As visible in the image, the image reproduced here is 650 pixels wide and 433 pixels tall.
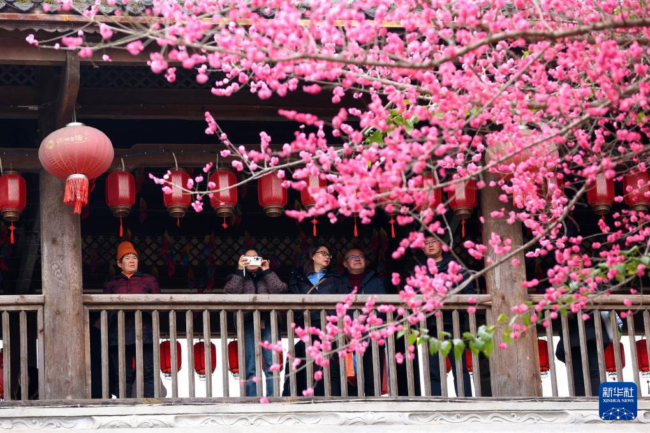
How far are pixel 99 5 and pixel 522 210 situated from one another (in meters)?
4.07

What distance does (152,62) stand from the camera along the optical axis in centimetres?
1217

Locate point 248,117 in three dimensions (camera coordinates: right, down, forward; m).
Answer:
(-0.59, -0.76, 16.04)

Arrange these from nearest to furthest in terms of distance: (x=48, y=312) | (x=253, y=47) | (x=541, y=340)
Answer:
(x=253, y=47), (x=48, y=312), (x=541, y=340)

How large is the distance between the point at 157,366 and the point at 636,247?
503cm

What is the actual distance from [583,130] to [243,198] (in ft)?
22.8

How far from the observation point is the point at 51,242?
14.7 meters

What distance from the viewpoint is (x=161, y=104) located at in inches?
626

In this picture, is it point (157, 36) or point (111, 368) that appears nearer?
point (157, 36)

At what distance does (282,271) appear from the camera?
64.9 ft

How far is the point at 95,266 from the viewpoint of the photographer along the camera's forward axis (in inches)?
748

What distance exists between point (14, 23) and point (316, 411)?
3370 millimetres

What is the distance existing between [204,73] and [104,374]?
2.25 m

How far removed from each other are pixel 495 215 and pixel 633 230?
75.1 inches

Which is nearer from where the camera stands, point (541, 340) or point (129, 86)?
point (129, 86)

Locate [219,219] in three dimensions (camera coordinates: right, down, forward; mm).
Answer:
(-978, 30, 19486)

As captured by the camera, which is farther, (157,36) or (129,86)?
(129,86)

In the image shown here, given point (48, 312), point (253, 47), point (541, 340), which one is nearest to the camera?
point (253, 47)

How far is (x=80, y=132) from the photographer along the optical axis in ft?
47.0

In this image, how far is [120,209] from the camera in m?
15.9

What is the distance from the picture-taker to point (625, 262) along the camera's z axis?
1013 cm

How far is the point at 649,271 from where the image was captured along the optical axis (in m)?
10.4

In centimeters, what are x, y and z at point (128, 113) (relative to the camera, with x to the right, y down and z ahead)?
(-149, -78, 1589)
